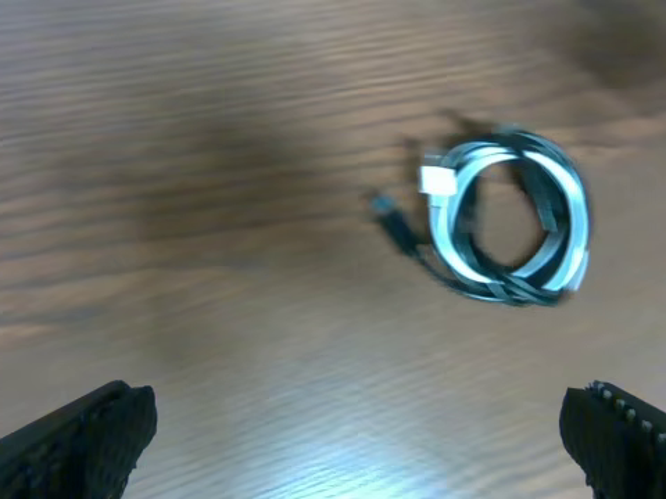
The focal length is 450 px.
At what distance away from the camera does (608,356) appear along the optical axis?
0.862 feet

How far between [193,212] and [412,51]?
0.568ft

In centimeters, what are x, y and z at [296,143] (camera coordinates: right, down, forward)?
(-2.1, -6.2, 26.5)

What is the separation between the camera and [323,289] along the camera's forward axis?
248 millimetres

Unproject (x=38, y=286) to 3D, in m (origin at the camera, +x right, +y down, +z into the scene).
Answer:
(-0.144, 0.018, 0.229)

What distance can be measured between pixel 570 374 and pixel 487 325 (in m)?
0.059

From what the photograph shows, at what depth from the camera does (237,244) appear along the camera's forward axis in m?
0.247

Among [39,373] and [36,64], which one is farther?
[36,64]

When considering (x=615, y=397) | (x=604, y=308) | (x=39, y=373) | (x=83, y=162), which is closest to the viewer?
(x=615, y=397)

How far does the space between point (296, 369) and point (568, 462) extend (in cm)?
16.3

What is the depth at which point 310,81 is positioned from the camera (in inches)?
10.85

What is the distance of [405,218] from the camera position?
262 mm

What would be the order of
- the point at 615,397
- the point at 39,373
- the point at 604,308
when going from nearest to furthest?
the point at 615,397
the point at 39,373
the point at 604,308

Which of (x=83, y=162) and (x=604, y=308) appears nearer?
(x=83, y=162)

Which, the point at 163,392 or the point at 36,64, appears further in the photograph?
the point at 36,64

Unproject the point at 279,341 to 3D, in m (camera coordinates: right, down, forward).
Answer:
(-0.028, 0.048, 0.239)

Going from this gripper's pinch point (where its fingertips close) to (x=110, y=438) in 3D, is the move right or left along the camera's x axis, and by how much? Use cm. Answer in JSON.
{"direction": "left", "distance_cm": 4.4}

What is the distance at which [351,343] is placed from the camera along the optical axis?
244 mm

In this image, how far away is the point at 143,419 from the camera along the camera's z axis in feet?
0.303

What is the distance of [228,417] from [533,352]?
17.4cm

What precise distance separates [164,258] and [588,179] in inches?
10.52

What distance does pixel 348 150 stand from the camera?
0.882 feet

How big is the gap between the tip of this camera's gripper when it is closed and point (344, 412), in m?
0.149

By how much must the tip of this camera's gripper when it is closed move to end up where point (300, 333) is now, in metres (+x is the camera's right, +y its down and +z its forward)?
(-0.022, 0.011, 0.146)

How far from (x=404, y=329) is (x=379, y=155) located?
0.104 m

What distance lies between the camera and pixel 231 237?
0.811ft

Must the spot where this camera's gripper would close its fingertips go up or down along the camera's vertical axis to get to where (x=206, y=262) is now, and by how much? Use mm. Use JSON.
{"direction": "up", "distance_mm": 27}
